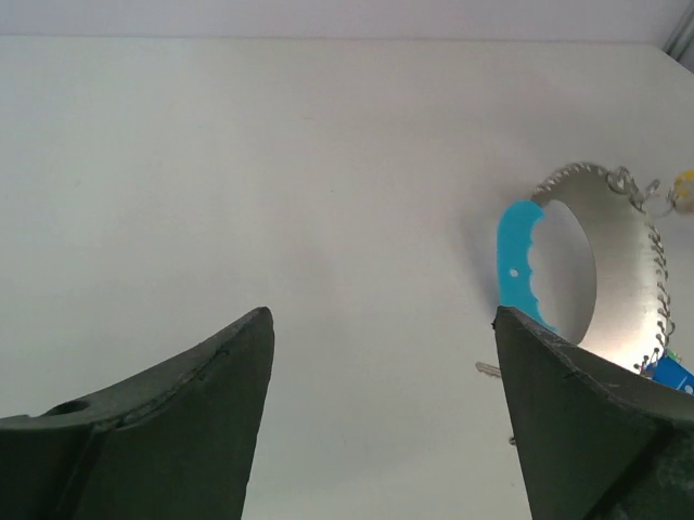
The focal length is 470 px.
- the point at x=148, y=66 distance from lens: 20.4 in
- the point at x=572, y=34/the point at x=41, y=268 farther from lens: the point at x=572, y=34
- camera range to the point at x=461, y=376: 12.5 in
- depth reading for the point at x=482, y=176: 18.3 in
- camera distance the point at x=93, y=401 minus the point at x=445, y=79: -19.6 in
